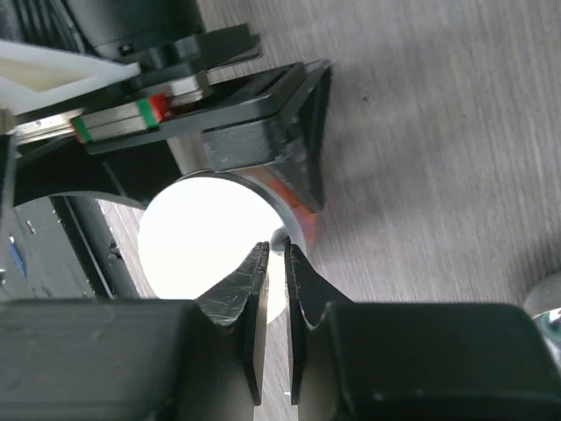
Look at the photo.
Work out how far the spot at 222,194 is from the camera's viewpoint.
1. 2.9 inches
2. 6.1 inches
2
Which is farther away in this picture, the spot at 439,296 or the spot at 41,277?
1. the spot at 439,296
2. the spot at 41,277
2
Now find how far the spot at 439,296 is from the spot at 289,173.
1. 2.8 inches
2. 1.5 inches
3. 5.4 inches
3
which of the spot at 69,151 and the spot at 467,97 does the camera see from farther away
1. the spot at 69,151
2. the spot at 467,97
2
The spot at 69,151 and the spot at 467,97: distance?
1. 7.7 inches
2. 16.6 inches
1
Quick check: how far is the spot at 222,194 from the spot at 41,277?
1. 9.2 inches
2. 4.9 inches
1
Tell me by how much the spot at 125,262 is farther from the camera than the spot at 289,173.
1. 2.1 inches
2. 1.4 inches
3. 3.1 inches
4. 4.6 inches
4
